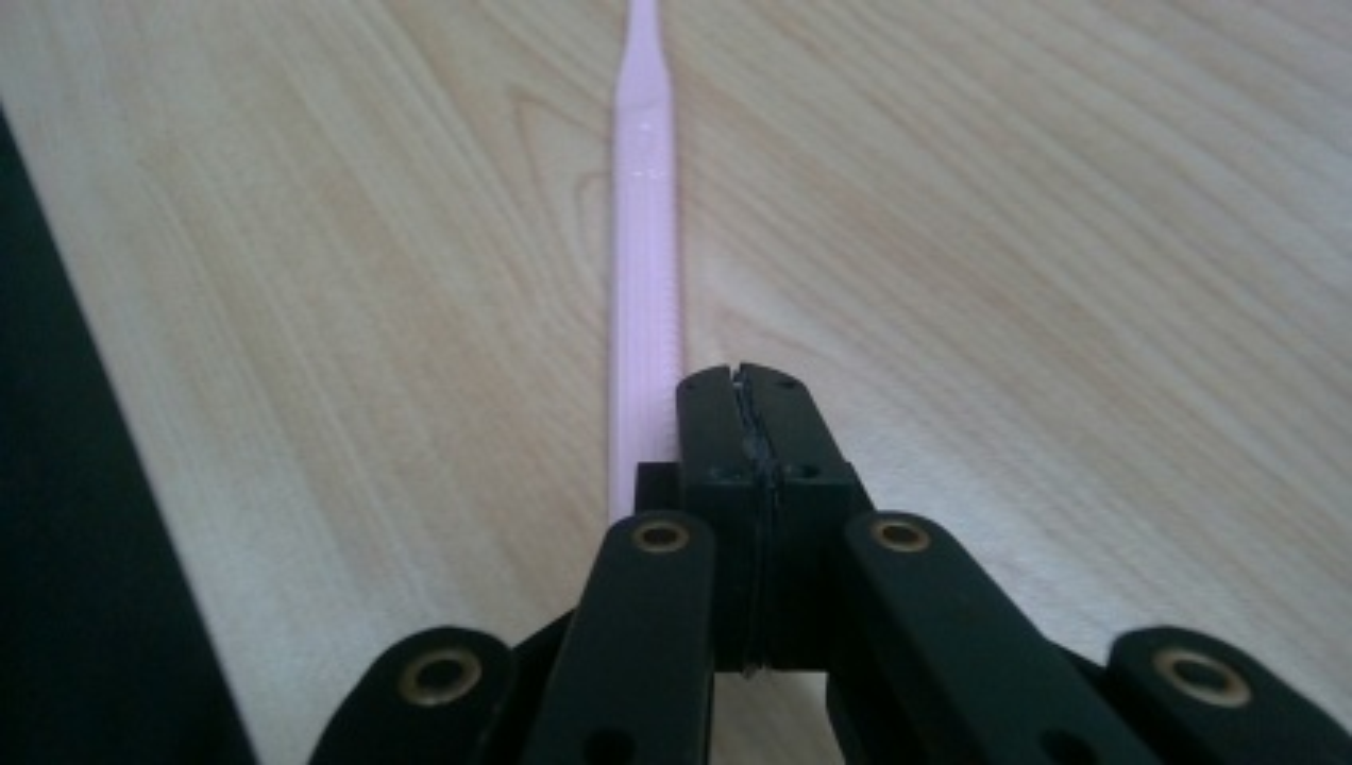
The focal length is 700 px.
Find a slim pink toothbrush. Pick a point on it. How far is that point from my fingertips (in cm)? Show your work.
Where the fingertips would meet: pixel (729, 422), depth ≈ 11.2 cm
Slim pink toothbrush: pixel (642, 240), depth ≈ 13.4 cm
Ahead = object depth - fingertip depth = 13.4 - 11.2 = 2.2 cm
Right of the fingertips ≈ -1.5 cm
Down from the fingertips ≈ -3.4 cm
Total distance = √(ahead² + right² + down²) = √(2.2² + (-1.5)² + (-3.4)²) = 4.3 cm
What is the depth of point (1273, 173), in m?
0.129
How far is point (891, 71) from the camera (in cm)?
14.7
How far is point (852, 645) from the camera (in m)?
0.070
